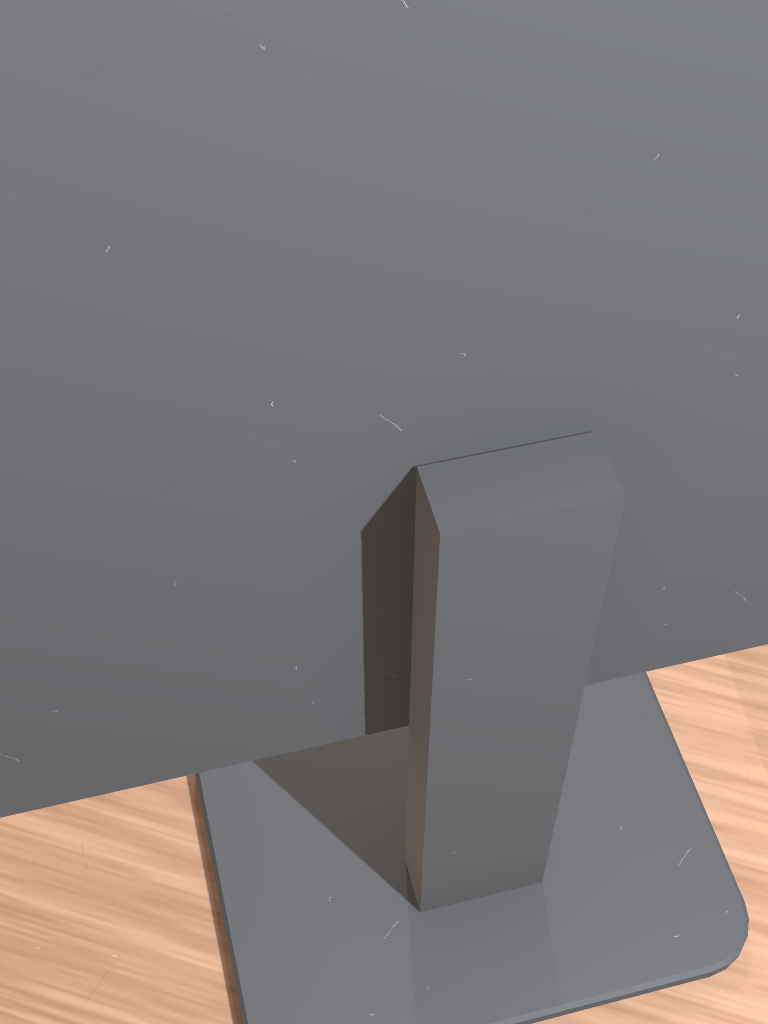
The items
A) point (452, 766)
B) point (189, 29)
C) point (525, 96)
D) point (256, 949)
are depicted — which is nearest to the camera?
point (189, 29)

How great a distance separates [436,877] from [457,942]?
37 millimetres

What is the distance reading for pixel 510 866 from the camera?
59.6 centimetres

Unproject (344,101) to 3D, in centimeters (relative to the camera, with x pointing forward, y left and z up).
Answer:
(31.0, 0.9, 8.9)

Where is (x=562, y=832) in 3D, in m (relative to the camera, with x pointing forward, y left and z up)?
(0.634, -0.079, -0.143)

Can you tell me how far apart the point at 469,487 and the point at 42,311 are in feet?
0.44

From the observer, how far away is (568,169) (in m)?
0.34

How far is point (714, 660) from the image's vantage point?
700 mm

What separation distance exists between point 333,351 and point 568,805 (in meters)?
0.34

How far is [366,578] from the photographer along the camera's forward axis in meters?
0.45

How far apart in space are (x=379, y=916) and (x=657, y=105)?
1.283 feet

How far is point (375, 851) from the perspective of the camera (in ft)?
2.06

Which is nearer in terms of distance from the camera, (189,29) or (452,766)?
(189,29)

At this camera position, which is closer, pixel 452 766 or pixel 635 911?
pixel 452 766

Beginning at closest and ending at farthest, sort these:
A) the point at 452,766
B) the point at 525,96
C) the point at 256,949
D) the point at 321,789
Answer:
the point at 525,96
the point at 452,766
the point at 256,949
the point at 321,789

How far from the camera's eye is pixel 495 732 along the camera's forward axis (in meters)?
0.50

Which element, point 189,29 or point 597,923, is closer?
point 189,29

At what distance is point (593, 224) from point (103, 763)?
0.863 ft

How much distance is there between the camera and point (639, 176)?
34.8 cm

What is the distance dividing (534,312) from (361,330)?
47 mm

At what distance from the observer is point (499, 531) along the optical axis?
404 millimetres

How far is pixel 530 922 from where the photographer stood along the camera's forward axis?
0.61 metres

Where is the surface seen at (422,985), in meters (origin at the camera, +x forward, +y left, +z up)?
(0.592, -0.016, -0.197)
